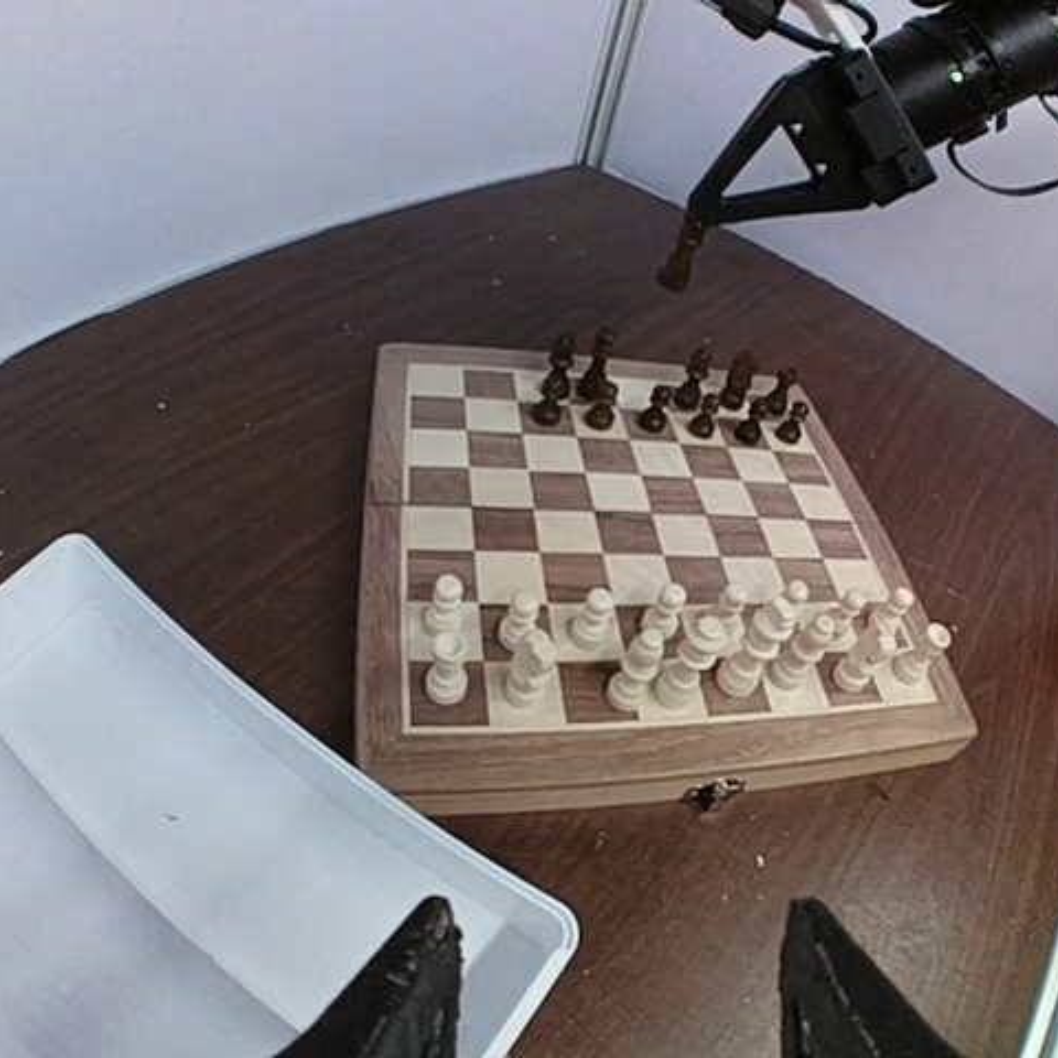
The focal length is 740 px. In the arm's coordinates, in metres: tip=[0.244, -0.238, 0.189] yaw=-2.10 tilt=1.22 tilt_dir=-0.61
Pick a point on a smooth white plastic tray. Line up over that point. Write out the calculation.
Smooth white plastic tray: at (142, 869)
Going straight down, the gripper lands at: (524, 1042)
Error right in the image ≈ -0.146 m
Error up in the image ≈ 0.041 m
Image right, in the arm's axes = (cos(yaw), sin(yaw)) = (cos(-2.10), sin(-2.10)) = (-0.505, -0.863)
Image up, in the arm's axes = (-sin(yaw), cos(yaw)) = (0.863, -0.505)
Move = error right × image right + error up × image up = -0.146 × (-0.505, -0.863) + 0.041 × (0.863, -0.505) = (0.109, 0.105) m
Target = tip + move = (0.244, -0.238) + (0.109, 0.105) = (0.353, -0.133) m
Length of the move = √(0.109² + 0.105²) = 0.151 m
Lined up already (within 0.02 m)? 0.151 ≥ 0.02, so no
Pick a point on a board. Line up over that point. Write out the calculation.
Board: at (490, 497)
Going straight down, the gripper lands at: (524, 1042)
Error right in the image ≈ -0.036 m
Error up in the image ≈ 0.245 m
Image right, in the arm's axes = (cos(yaw), sin(yaw)) = (cos(-2.10), sin(-2.10)) = (-0.505, -0.863)
Image up, in the arm's axes = (-sin(yaw), cos(yaw)) = (0.863, -0.505)
Move = error right × image right + error up × image up = -0.036 × (-0.505, -0.863) + 0.245 × (0.863, -0.505) = (0.230, -0.093) m
Target = tip + move = (0.244, -0.238) + (0.230, -0.093) = (0.474, -0.331) m
Length of the move = √(0.230² + (-0.093)²) = 0.248 m
Lined up already (within 0.02 m)? 0.248 ≥ 0.02, so no
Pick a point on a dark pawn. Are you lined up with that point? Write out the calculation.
Dark pawn: at (655, 417)
Going straight down, the gripper lands at: (524, 1042)
Error right in the image ≈ 0.048 m
Error up in the image ≈ 0.326 m
Image right, in the arm's axes = (cos(yaw), sin(yaw)) = (cos(-2.10), sin(-2.10)) = (-0.505, -0.863)
Image up, in the arm's axes = (-sin(yaw), cos(yaw)) = (0.863, -0.505)
Move = error right × image right + error up × image up = 0.048 × (-0.505, -0.863) + 0.326 × (0.863, -0.505) = (0.257, -0.206) m
Target = tip + move = (0.244, -0.238) + (0.257, -0.206) = (0.501, -0.444) m
Length of the move = √(0.257² + (-0.206)²) = 0.329 m
Lined up (within 0.02 m)? 0.329 ≥ 0.02, so no
